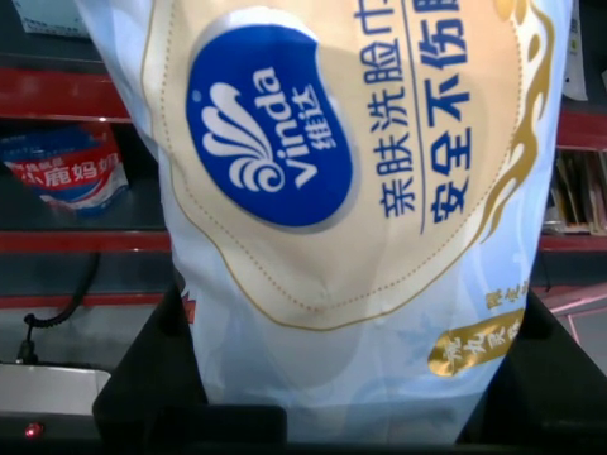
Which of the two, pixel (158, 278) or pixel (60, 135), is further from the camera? pixel (158, 278)
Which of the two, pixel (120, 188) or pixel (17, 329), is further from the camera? pixel (17, 329)
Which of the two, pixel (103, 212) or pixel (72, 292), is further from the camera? pixel (72, 292)
